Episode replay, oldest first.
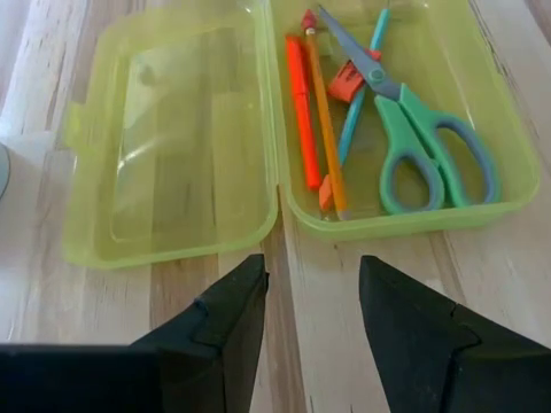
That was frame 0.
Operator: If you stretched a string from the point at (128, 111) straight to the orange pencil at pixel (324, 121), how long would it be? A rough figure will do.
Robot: 16 cm
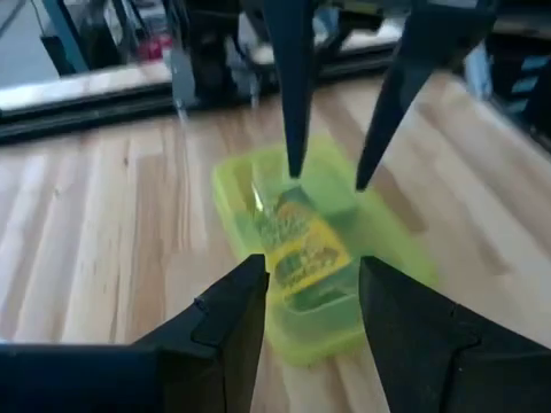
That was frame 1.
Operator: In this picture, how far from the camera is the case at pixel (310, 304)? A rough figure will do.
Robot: 30 cm
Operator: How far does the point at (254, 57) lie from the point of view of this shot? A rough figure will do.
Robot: 53 cm
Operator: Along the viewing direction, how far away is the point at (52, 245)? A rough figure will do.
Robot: 40 cm
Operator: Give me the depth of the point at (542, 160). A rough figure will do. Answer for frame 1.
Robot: 42 cm
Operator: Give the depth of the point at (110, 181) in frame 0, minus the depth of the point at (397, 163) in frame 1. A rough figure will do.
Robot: -17 cm
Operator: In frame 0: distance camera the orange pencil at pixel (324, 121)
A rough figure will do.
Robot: 25 cm
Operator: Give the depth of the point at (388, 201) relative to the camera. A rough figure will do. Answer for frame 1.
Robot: 40 cm
